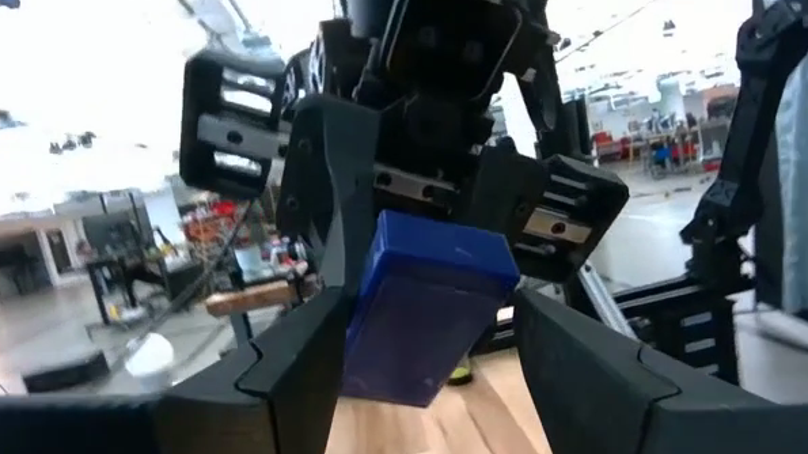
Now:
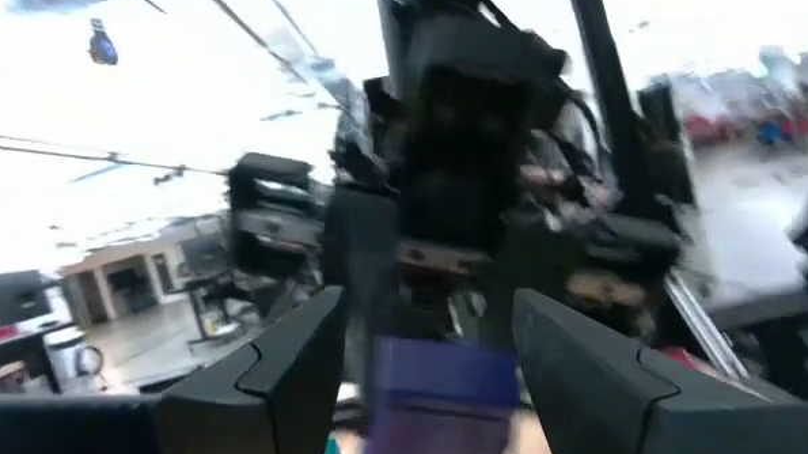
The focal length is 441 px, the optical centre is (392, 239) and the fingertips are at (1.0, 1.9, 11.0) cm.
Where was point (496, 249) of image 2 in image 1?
[462, 180]
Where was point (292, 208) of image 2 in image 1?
[254, 121]
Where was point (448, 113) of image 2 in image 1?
[429, 34]
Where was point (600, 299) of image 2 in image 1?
[551, 237]
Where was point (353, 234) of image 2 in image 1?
[328, 136]
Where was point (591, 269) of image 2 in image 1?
[547, 207]
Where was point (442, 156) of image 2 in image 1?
[420, 80]
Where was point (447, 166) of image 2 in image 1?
[426, 89]
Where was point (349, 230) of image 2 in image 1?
[325, 131]
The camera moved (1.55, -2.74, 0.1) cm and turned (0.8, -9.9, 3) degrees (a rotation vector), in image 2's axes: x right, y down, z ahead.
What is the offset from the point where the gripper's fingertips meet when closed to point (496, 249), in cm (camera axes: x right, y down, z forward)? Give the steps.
Same point in image 1: (462, 180)
Lens distortion: small
Corrected for the turn = (462, 180) rotated by (-0.8, 9.9, -3) degrees = (540, 178)
Disparity in y = 178 - 249 = -71 px
Pixels from centre = 178 - 239 = -61 px
Depth = (focal length · move down - pixels from centre · move ahead) / disparity = (441 · (-2.74) - (-61) · 0.1) / (-71) = (-1208.34 - (-6.1)) / (-71) = -1202.24 / (-71) = 16.9 cm
Right of the camera = (x - centre x) · depth / focal length = (496 - 392) · 16.9 / 441 = 4.0 cm
Down from the camera = (y - centre y) · depth / focal length = (249 - 239) · 16.9 / 441 = 0.4 cm
Offset = (right, down, depth) - fingertips = (4.0, 0.4, 16.9) - (1.0, 1.9, 11.0) = (3.0, -1.5, 5.9) cm
Between the fingers? no
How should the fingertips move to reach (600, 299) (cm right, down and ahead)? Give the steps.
Same point in image 1: (551, 237)
Lens distortion: small
Corrected for the turn = (551, 237) rotated by (-0.8, 9.9, -3) degrees = (644, 232)
Disparity in y = 232 - 299 = -67 px
Pixels from centre = 232 - 239 = -7 px
Depth = (focal length · move down - pixels from centre · move ahead) / disparity = (441 · (-2.74) - (-7) · 0.1) / (-67) = (-1208.34 - (-0.7)) / (-67) = -1207.64 / (-67) = 18.0 cm
Right of the camera = (x - centre x) · depth / focal length = (600 - 392) · 18.0 / 441 = 8.5 cm
Down from the camera = (y - centre y) · depth / focal length = (299 - 239) · 18.0 / 441 = 2.4 cm
Offset = (right, down, depth) - fingertips = (8.5, 2.4, 18.0) - (1.0, 1.9, 11.0) = (7.5, 0.5, 7.0) cm
Between the fingers? no
